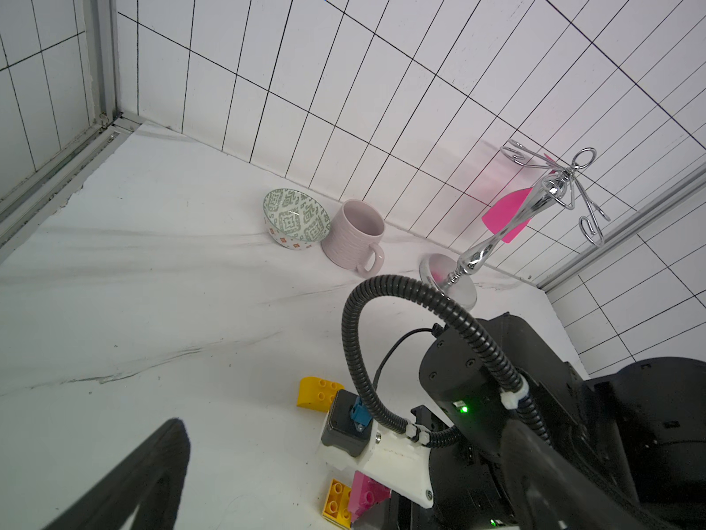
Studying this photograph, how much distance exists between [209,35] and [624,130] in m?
0.810

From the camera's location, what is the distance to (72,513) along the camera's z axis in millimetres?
61

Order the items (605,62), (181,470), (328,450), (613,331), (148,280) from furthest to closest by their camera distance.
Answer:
(613,331), (605,62), (148,280), (328,450), (181,470)

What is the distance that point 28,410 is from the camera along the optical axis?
25.0cm

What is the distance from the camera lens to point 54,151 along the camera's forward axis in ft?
1.449

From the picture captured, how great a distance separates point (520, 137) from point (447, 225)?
23.3 centimetres

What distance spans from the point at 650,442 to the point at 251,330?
371 millimetres

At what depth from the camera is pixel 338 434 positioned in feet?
0.665

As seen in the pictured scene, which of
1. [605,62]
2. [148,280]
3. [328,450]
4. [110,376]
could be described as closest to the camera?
[328,450]

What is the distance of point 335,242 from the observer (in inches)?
20.40

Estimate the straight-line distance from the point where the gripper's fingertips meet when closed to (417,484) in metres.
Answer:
0.157

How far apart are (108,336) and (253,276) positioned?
0.593ft

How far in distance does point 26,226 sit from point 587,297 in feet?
3.791

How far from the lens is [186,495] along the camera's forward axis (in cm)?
26.8

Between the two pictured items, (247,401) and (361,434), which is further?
(247,401)

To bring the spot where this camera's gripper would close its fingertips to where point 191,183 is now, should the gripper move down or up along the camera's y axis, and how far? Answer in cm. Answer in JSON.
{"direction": "up", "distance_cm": 17.8}

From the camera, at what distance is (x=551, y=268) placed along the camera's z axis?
35.41 inches

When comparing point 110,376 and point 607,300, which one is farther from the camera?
point 607,300

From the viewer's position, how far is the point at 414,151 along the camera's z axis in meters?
0.630

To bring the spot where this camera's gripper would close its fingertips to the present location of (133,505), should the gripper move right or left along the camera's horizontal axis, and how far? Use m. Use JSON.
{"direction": "left", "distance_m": 0.051}

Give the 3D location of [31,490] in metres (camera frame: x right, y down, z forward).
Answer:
(-0.252, 0.164, 0.227)

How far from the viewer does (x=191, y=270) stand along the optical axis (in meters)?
0.398

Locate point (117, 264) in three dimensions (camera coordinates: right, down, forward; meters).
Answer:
(-0.287, 0.000, 0.355)

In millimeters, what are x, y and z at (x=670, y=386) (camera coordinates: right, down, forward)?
(173, 62, 165)

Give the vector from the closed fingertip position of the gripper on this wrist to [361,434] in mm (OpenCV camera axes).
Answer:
(8, 59, 111)

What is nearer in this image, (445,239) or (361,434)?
(361,434)

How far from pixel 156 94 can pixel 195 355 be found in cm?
46.6
